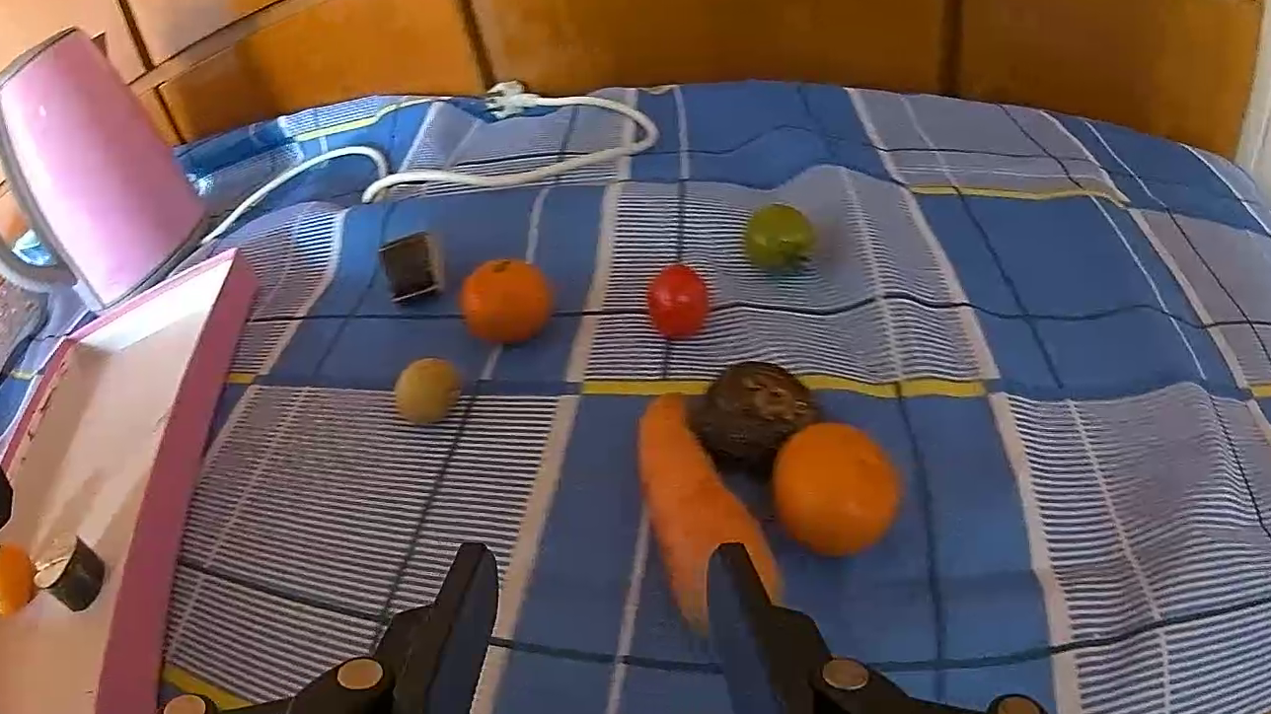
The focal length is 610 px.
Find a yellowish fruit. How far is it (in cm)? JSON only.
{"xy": [429, 386], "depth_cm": 22.8}
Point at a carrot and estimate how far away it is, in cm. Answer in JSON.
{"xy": [693, 510], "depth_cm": 16.7}
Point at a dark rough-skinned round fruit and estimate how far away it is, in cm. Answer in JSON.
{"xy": [753, 407], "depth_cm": 19.1}
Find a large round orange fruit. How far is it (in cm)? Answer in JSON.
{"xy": [836, 483], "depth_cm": 15.9}
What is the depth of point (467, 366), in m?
0.26
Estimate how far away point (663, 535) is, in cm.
17.0
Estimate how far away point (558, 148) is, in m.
0.37
